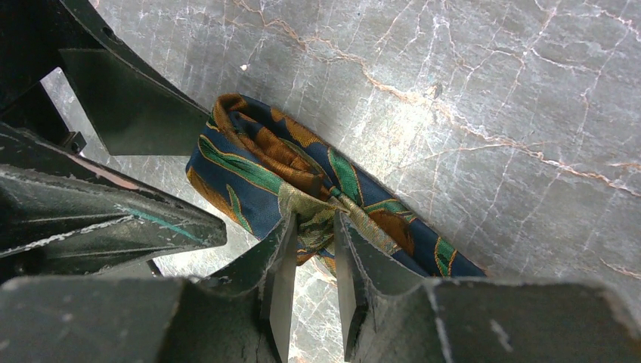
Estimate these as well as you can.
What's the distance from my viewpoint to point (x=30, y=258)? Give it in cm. Roughly 12.2cm.
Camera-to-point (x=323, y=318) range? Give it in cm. Roughly 17.2cm.
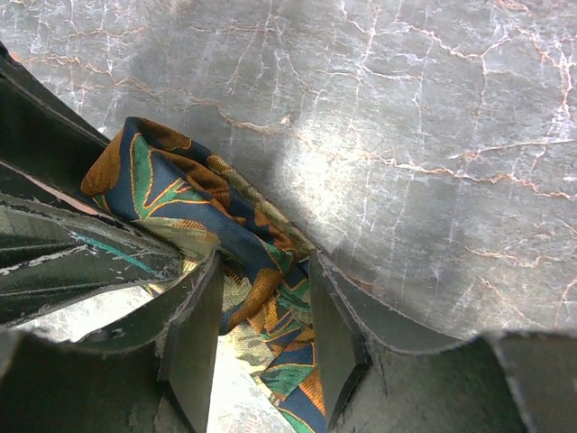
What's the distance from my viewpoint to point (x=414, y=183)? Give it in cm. Roughly 14.8cm.
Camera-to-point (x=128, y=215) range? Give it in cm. Roughly 13.1cm.
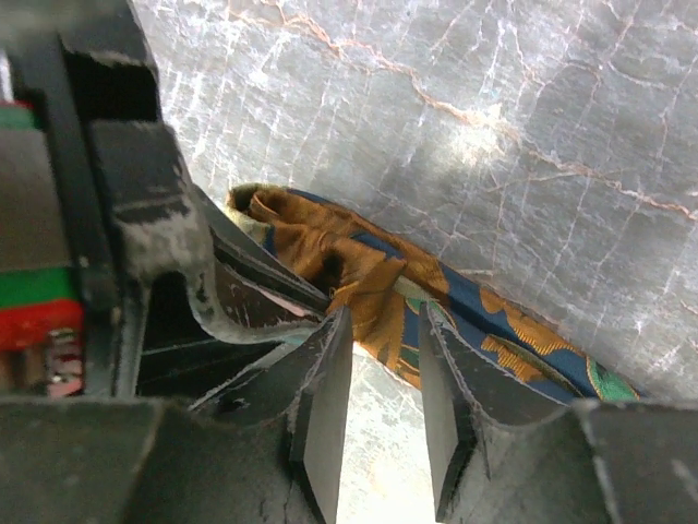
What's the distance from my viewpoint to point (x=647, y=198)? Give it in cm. Roughly 13.8cm.
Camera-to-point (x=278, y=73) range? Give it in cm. Roughly 20.1cm.
